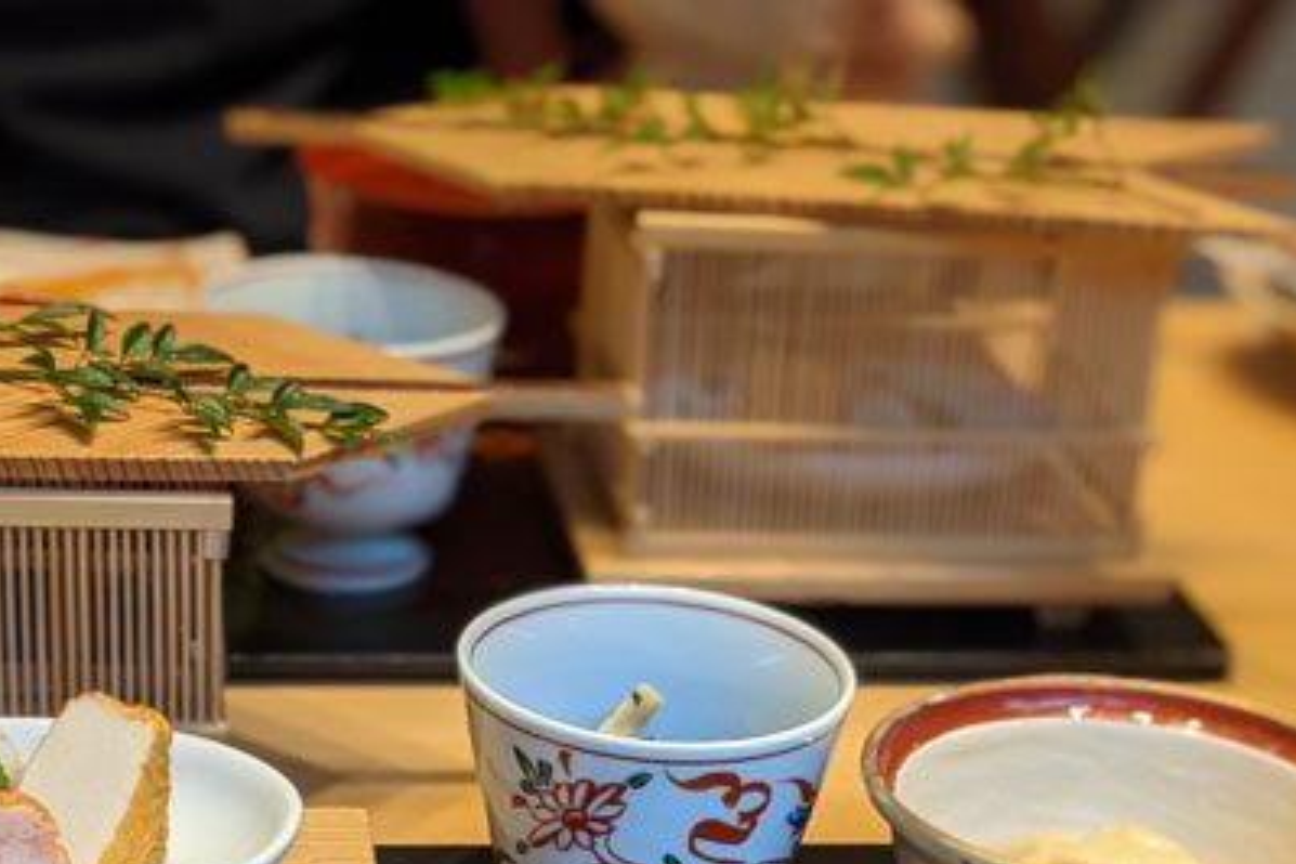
Question: Depth to the bamboo cage-like steamer at (855,342), please. In cm, please. Leave out the unit.
Answer: 86.4

